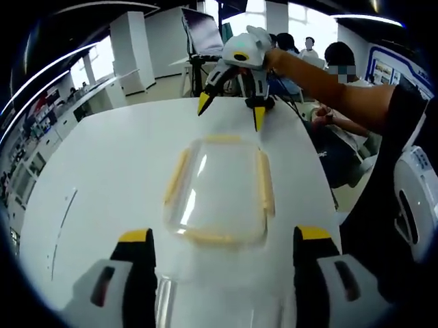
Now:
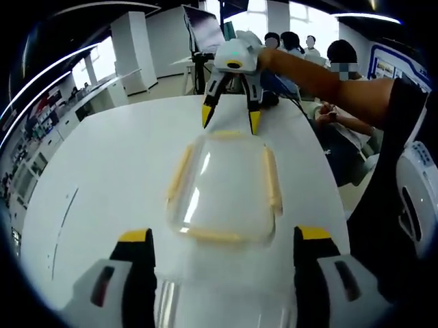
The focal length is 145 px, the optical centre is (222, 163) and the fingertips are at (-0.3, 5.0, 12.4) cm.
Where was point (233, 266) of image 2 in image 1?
[228, 266]
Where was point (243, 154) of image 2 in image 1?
[238, 158]
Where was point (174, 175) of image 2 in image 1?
[171, 178]
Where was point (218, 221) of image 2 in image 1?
[214, 223]
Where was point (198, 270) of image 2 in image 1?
[195, 271]
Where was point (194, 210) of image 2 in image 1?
[190, 212]
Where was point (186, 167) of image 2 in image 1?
[182, 170]
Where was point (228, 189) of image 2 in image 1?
[223, 192]
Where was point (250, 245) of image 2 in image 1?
[245, 246]
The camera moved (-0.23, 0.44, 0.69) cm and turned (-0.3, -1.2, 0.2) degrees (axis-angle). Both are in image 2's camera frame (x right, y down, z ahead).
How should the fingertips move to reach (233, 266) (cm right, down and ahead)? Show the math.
Same point in image 1: (228, 266)
Lens distortion: too large to triangulate
Depth ≈ 13.9 cm
Right of the camera ≈ 1.3 cm
Down from the camera ≈ 12.2 cm
From the fingertips = (right, down, depth) - fingertips = (1.3, 12.2, 13.9) - (-0.3, 5.0, 12.4) = (1.6, 7.2, 1.5) cm
Is that point where the fingertips would close? no
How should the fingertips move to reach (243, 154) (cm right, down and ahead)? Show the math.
Same point in image 1: (238, 158)
Lens distortion: small
Corrected for the turn = (238, 158) rotated by (0.3, 1.2, -0.2) degrees = (241, 157)
Disparity in y = 157 - 154 = 3 px, too small to triangulate
Depth ≈ 25.9 cm
Right of the camera ≈ 3.9 cm
Down from the camera ≈ -1.5 cm
From the fingertips = (right, down, depth) - fingertips = (3.9, -1.5, 25.9) - (-0.3, 5.0, 12.4) = (4.2, -6.5, 13.5) cm
Is that point where the fingertips would close? no
